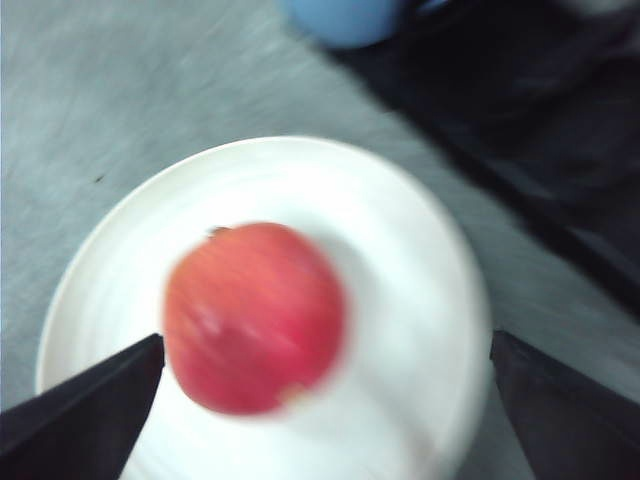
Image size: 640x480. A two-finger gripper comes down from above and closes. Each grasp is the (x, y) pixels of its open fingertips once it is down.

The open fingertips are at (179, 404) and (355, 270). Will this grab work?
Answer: Yes

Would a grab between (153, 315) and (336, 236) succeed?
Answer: Yes

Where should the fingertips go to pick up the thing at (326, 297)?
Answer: [[184, 417], [330, 237]]

